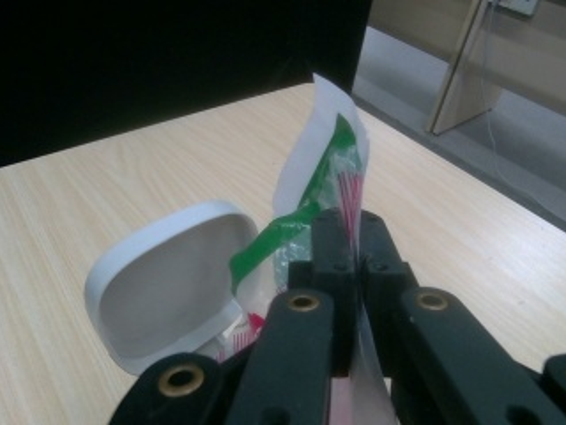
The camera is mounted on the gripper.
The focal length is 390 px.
The white lid seen at <167, 284> is how far from the camera? A rough figure will do.
Answer: 6 inches
Say which is more distant from the camera: the spot at pixel <370, 52> or the spot at pixel <547, 115>.
Answer: The spot at pixel <370, 52>
Could you estimate how far the spot at pixel <131, 255> is from the camera? A rough figure will do.
Answer: 5 inches
Work out whether the spot at pixel <536, 96> or the spot at pixel <200, 298> is the more distant one.
Answer: The spot at pixel <536, 96>
Please identify which of the spot at pixel <517, 231> and the spot at pixel <4, 402> is nearest the camera.
Answer: The spot at pixel <4, 402>
Between the spot at pixel <547, 115> and the white lid seen at <167, 284>, how far is it? A rough figure will do.
Answer: 99 inches
